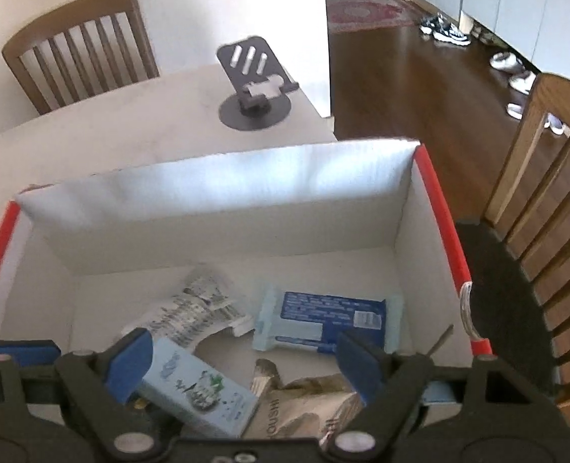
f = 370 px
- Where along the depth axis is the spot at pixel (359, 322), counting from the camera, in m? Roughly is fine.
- 0.24 m
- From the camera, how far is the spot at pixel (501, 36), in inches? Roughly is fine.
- 65 in
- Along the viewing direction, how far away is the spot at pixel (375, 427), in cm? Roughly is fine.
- 6 cm
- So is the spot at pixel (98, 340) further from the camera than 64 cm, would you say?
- nope
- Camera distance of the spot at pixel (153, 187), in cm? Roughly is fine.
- 23 cm
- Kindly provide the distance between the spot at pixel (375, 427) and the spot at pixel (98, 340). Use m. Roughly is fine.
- 0.26 m
